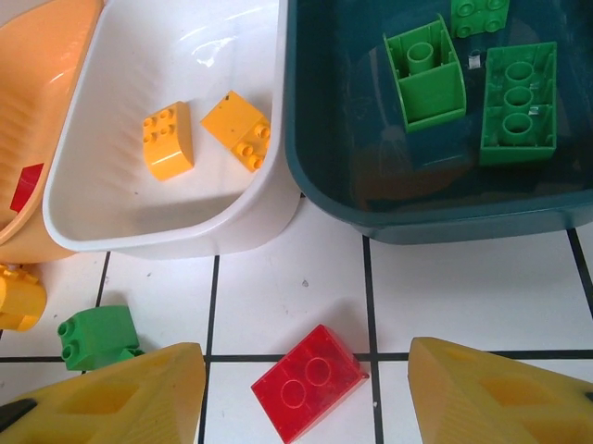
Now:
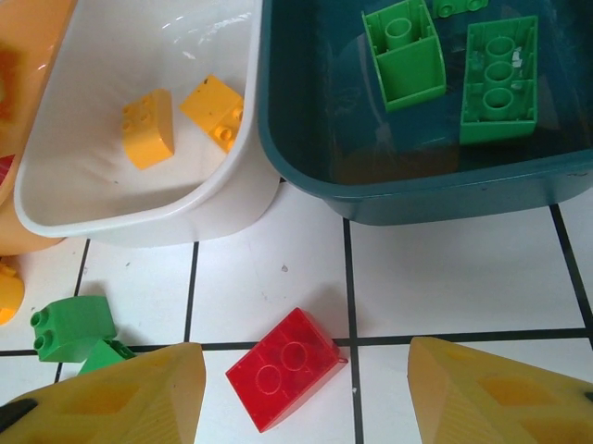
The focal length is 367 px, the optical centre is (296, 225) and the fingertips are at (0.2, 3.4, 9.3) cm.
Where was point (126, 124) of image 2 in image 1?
[146, 137]
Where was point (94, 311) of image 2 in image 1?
[118, 321]
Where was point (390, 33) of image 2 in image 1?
[412, 57]
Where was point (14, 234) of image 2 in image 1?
[39, 244]
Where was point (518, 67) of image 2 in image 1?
[536, 91]
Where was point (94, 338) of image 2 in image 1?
[119, 348]
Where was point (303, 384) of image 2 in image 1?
[326, 398]
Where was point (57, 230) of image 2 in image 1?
[84, 245]
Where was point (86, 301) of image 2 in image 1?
[109, 312]
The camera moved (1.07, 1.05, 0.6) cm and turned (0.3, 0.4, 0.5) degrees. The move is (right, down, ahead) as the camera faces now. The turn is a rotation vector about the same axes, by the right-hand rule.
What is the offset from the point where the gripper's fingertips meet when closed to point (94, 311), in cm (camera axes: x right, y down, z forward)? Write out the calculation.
In image 1: (118, 321)
Lens distortion: small
With the camera's turn undone = (118, 321) rotated by (-0.3, -0.4, -0.5) degrees = (115, 325)
Disparity in x = 115 - 94 = 21 px
Pixels from centre = 115 - 296 = -181 px
Depth = (focal length · move right - pixels from centre · move ahead) / disparity = (367 · 1.07 - (-181) · 0.6) / 21 = (392.69 - (-108.6)) / 21 = 501.29 / 21 = 23.9 cm
Right of the camera = (x - centre x) · depth / focal length = (94 - 296) · 23.9 / 367 = -13.2 cm
Down from the camera = (y - centre y) · depth / focal length = (311 - 225) · 23.9 / 367 = 5.6 cm
Offset = (right, down, depth) - fingertips = (-13.2, 5.6, 23.9) - (0.2, 3.4, 9.3) = (-13.4, 2.2, 14.6) cm
Would closing now pinch that exact spot? no
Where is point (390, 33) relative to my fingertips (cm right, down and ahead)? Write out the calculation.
In image 1: (412, 57)
Lens distortion: small
With the camera's turn undone = (412, 57) rotated by (-0.3, -0.4, -0.5) degrees = (407, 59)
Disparity in y = 59 - 33 = 26 px
Pixels from centre = 59 - 225 = -166 px
Depth = (focal length · move down - pixels from centre · move ahead) / disparity = (367 · 1.05 - (-166) · 0.6) / 26 = (385.35 - (-99.6)) / 26 = 484.95 / 26 = 18.7 cm
Right of the camera ≈ 4.9 cm
Down from the camera ≈ -9.9 cm
Offset = (right, down, depth) - fingertips = (4.9, -9.9, 18.7) - (0.2, 3.4, 9.3) = (4.7, -13.3, 9.4) cm
Would closing now pinch that exact spot? no
